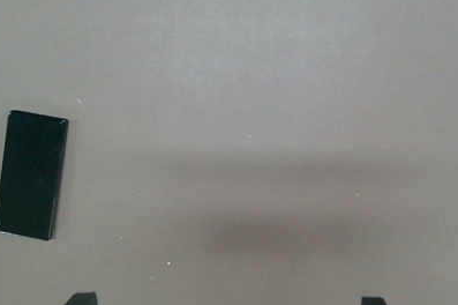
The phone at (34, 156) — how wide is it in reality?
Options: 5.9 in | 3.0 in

3.0 in

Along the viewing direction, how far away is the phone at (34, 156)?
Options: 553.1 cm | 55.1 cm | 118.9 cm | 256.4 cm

55.1 cm

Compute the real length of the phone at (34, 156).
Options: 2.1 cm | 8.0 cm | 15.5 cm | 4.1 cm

15.5 cm

